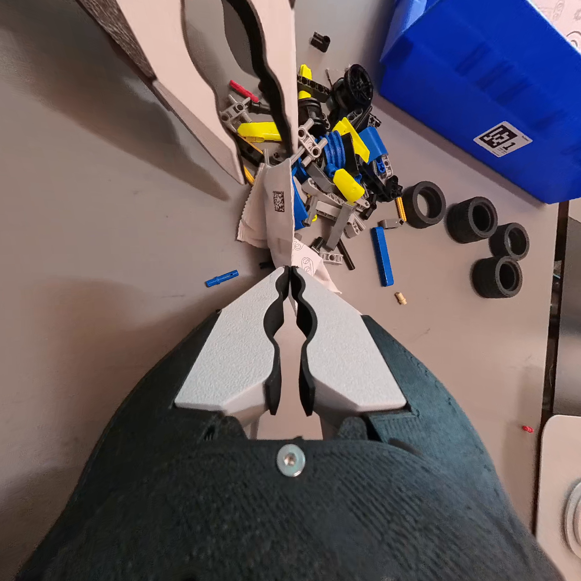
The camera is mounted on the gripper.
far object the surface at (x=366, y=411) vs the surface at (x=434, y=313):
surface at (x=434, y=313)
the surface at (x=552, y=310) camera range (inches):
12.2
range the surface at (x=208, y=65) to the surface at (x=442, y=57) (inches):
7.2
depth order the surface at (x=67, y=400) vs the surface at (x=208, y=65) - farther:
surface at (x=208, y=65)
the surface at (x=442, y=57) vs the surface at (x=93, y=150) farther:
surface at (x=442, y=57)
